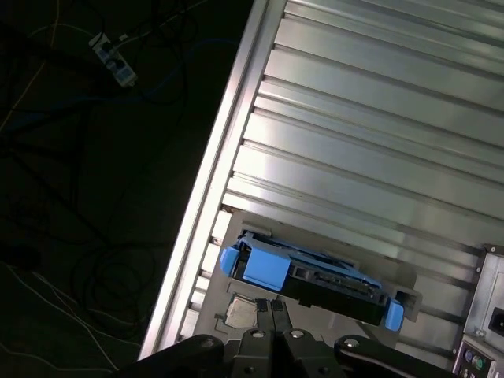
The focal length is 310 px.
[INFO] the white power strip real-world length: 238 millimeters
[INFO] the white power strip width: 73 millimeters
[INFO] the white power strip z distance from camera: 1197 millimeters
